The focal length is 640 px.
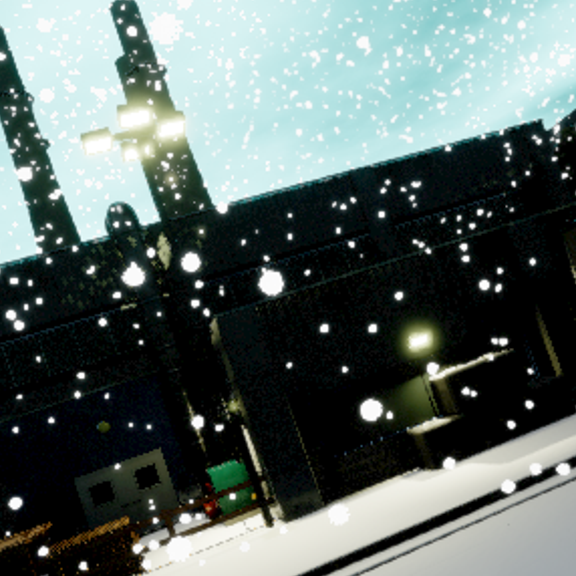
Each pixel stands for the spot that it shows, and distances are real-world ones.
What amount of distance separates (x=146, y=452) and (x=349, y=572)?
44.0 ft

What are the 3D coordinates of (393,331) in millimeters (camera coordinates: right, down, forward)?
(2623, 1160, 15920)

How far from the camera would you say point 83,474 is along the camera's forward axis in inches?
828

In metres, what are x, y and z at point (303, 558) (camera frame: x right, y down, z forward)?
(0.26, 4.69, 10.61)

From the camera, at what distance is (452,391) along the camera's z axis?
1460cm

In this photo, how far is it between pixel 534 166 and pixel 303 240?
1065 centimetres

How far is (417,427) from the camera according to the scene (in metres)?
14.8

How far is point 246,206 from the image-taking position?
80.1 feet

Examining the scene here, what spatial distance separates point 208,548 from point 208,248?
1205 cm

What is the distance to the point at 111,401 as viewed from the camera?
21769mm

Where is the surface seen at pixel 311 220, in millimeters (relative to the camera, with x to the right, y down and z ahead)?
(883, -2399, 24837)

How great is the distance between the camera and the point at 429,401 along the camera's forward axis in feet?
51.9

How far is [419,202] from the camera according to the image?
85.2 ft

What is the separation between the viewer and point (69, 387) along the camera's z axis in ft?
70.9

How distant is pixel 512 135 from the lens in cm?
2758
